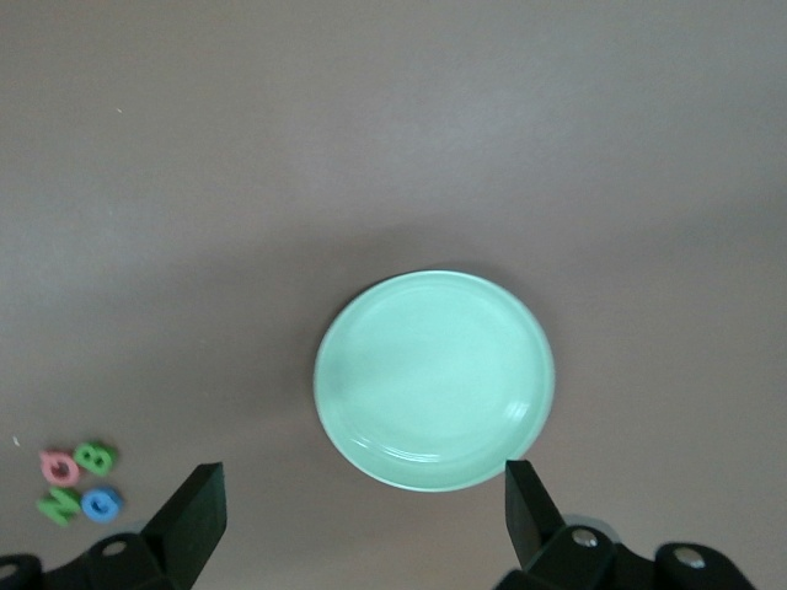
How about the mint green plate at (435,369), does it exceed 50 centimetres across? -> No
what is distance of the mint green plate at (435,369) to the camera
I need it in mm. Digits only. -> 418
